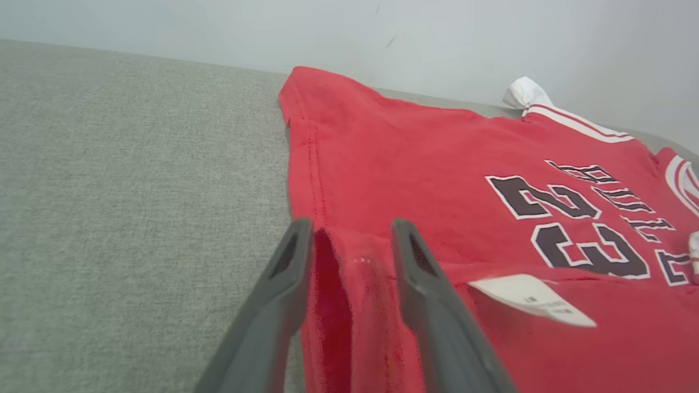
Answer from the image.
- nearer item, the spot at (x=139, y=224) vs the spot at (x=481, y=62): the spot at (x=139, y=224)
- how much farther the spot at (x=150, y=375) is than the spot at (x=440, y=333): 43 millimetres
- the spot at (x=72, y=79) distance to camera: 231 millimetres
- camera range to the spot at (x=272, y=116): 247 millimetres
